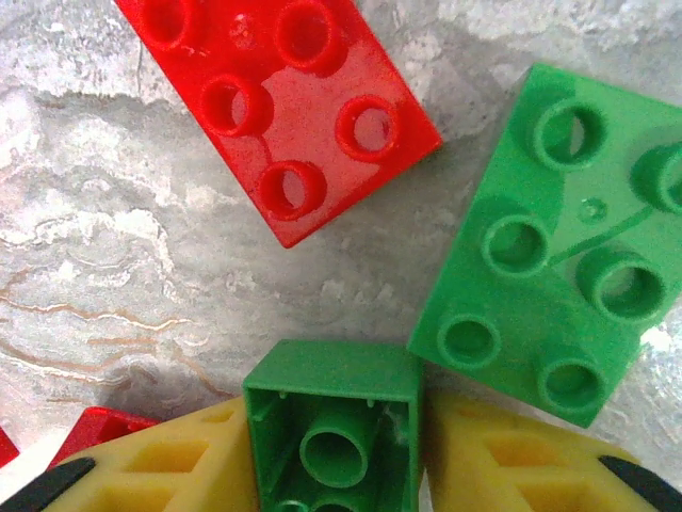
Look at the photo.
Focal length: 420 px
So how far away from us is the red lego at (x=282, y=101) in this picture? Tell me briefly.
2.6 in from the camera.

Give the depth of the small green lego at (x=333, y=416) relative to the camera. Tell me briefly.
3.1 in from the camera.

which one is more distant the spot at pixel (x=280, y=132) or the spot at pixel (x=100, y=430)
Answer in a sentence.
The spot at pixel (x=100, y=430) is more distant.

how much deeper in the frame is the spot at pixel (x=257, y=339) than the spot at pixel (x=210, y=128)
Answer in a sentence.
The spot at pixel (x=257, y=339) is 1.3 in farther back.

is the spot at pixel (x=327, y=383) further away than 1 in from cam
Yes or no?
yes

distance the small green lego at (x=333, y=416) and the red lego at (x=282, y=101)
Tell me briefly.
Around 2.2 in.

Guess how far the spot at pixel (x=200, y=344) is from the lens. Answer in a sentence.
The depth is 4.1 in.

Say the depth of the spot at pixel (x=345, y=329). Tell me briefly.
3.7 in from the camera.

